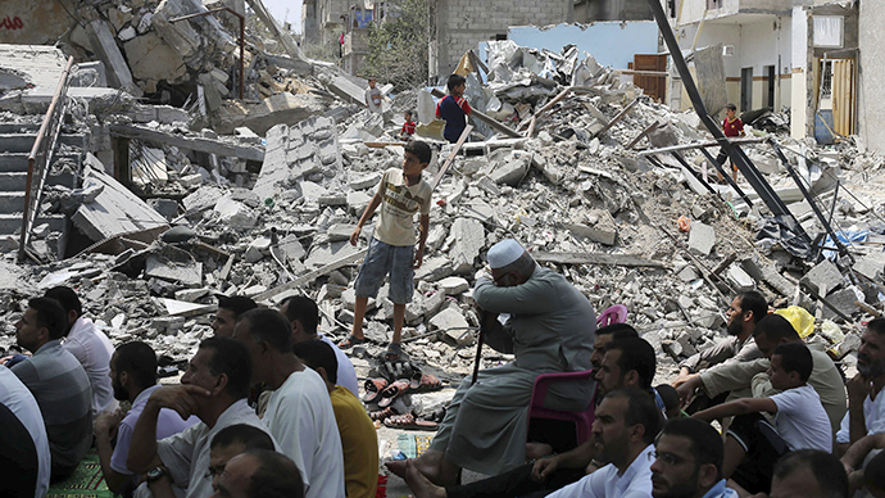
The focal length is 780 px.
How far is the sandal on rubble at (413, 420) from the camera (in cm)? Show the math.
Edge pixels: (383, 420), (438, 423)
Actual size ≈ 37.0 cm
Apparent size = √((438 − 383)² + (423 − 420)²) = 55 px
Distance from the camera = focal length × actual size / apparent size = 780 × 37.0 / 55 = 524.7 cm
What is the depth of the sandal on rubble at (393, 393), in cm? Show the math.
Edge pixels: (377, 405), (408, 381)
Actual size ≈ 28.2 cm
Apparent size = √((408 − 377)² + (405 − 381)²) = 39 px
Distance from the camera = focal length × actual size / apparent size = 780 × 28.2 / 39 = 564.0 cm
